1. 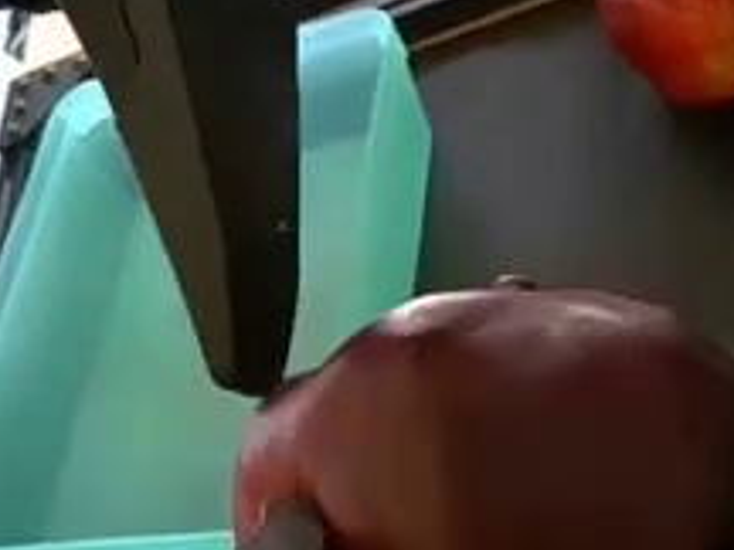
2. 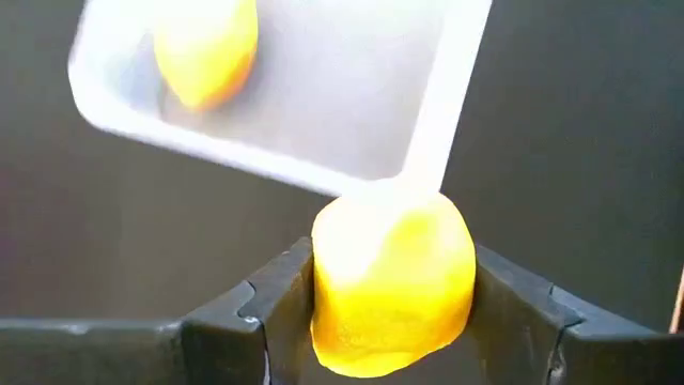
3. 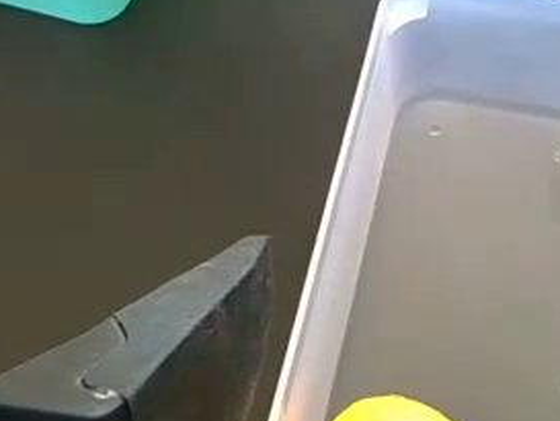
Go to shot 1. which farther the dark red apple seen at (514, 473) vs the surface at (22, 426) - The surface at (22, 426)
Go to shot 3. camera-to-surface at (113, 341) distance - 7.3 centimeters
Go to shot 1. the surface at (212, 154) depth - 13.8 centimeters
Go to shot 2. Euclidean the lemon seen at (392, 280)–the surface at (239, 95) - 19.3 centimeters
